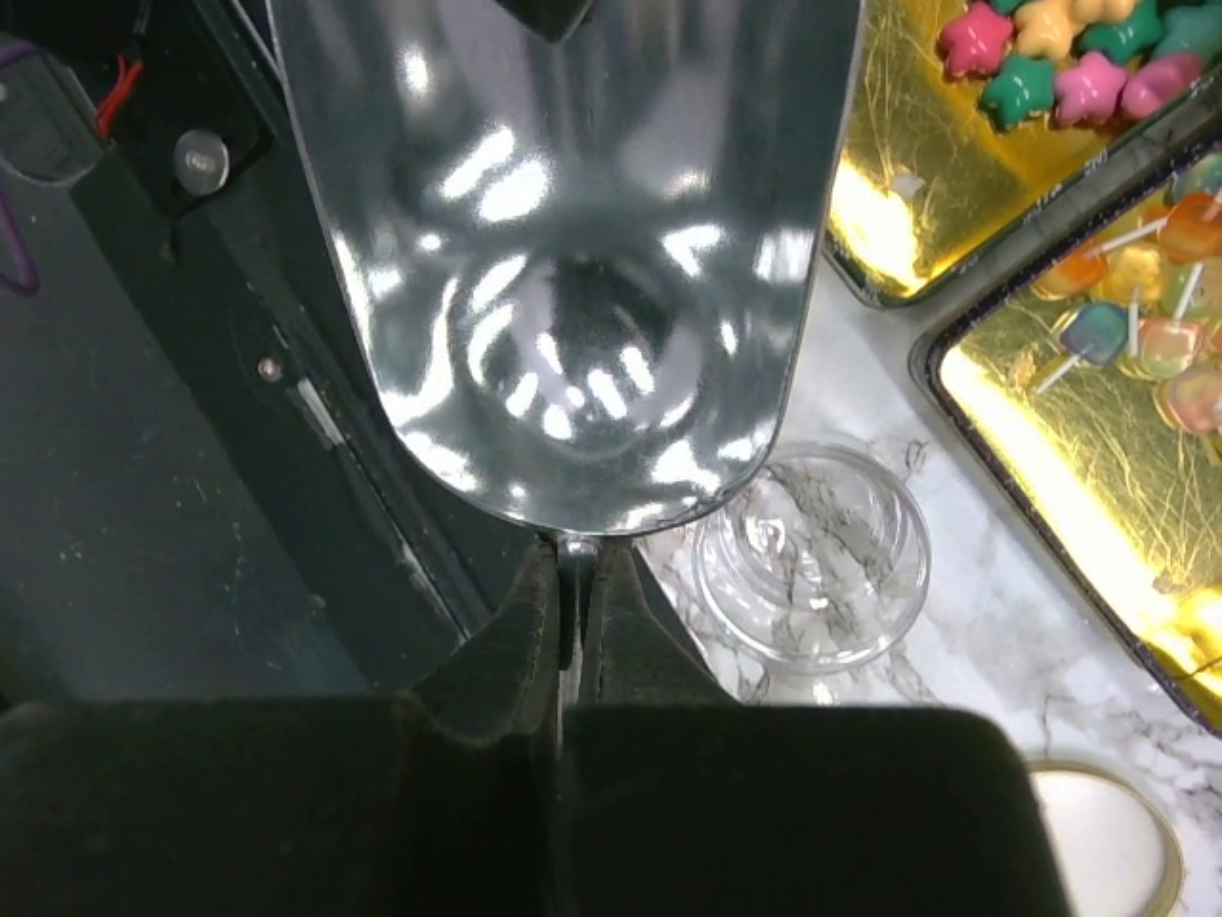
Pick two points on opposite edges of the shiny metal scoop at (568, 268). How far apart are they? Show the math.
True size ≈ 7.6 cm
Endpoints: (337, 268), (812, 268)
Size in pixels = 812 - 337 = 475 px
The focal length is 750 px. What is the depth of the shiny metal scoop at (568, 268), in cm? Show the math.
Distance = focal length × true size / size in pixels = 750 × 7.6 / 475 = 12.0 cm
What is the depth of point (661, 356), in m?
0.121
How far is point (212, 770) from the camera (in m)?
0.031
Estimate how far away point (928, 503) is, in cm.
30.8
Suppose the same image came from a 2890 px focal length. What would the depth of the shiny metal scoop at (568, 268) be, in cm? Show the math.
Distance = focal length × true size / size in pixels = 2890 × 7.6 / 475 = 46.2 cm
